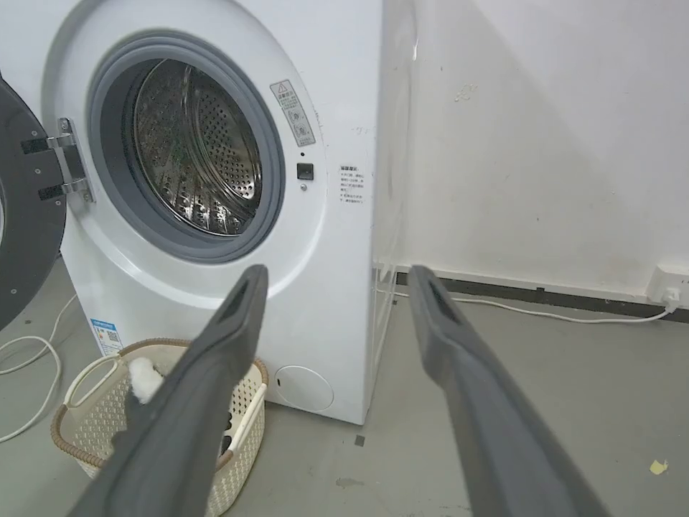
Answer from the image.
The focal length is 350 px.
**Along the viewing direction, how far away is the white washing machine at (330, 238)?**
47.2 cm from the camera.

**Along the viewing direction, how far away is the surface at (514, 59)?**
76.7 cm from the camera.

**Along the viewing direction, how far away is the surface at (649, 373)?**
78.5 cm from the camera.

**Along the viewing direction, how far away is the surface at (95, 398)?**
56.1 cm from the camera.

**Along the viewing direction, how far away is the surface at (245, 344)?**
8.4 cm from the camera.

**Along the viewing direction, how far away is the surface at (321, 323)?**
54.4 cm from the camera.

